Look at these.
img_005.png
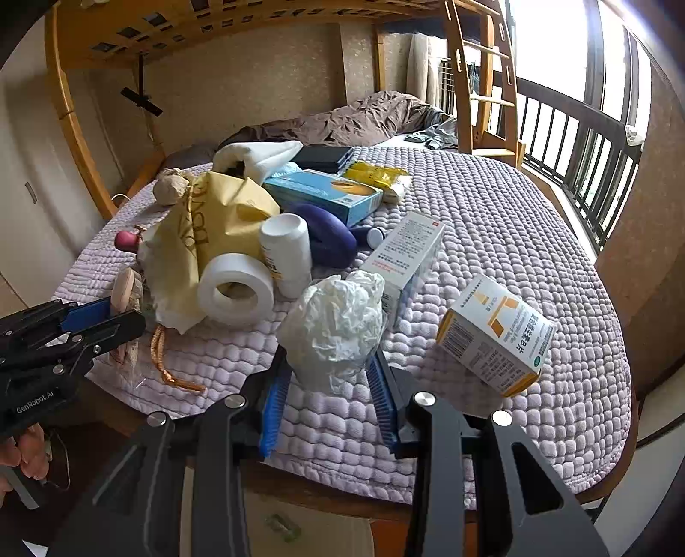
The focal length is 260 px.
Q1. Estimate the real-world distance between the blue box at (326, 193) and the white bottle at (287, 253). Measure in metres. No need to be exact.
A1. 0.08 m

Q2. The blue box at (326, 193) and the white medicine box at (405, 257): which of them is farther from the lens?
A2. the blue box

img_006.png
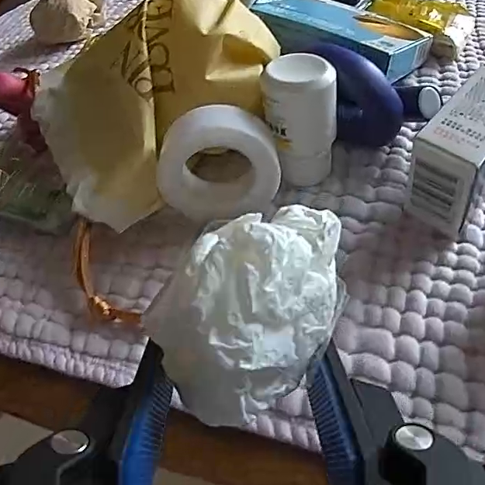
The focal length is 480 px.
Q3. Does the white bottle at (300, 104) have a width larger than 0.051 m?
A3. no

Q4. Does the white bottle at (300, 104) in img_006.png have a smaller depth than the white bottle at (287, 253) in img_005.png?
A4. no

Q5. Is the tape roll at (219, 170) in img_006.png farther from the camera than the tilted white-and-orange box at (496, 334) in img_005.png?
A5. yes

